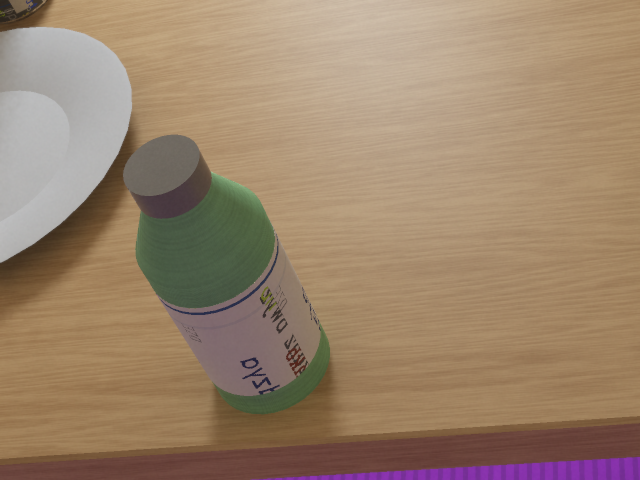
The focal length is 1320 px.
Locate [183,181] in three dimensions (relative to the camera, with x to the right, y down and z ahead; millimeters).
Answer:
(-49, -21, 475)

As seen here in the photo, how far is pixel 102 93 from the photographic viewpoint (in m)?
0.71

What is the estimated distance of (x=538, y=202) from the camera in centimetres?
59.4

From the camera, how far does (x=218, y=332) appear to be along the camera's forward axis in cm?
51.8

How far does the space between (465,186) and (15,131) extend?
264mm

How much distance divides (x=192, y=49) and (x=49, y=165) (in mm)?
104

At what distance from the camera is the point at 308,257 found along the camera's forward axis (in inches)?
24.12

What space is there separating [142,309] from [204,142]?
0.348 feet

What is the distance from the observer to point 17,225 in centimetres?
66.8

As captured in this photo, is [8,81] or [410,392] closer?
[410,392]

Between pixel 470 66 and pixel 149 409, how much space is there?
0.771 ft

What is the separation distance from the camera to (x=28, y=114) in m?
0.73

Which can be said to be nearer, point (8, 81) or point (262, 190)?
point (262, 190)

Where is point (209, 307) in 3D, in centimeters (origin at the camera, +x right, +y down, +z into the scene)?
(-4.2, 2.6, 50.6)

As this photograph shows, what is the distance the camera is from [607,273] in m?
0.56

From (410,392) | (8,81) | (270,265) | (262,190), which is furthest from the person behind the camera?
(8,81)

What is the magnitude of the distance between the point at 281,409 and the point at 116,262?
134mm

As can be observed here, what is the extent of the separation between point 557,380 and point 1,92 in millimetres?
381

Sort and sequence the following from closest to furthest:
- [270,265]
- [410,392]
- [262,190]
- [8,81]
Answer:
1. [270,265]
2. [410,392]
3. [262,190]
4. [8,81]

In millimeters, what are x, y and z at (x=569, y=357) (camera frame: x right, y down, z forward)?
(102, 48, 538)

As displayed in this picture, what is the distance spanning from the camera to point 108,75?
2.358 ft

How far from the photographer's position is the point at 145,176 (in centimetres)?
48.2
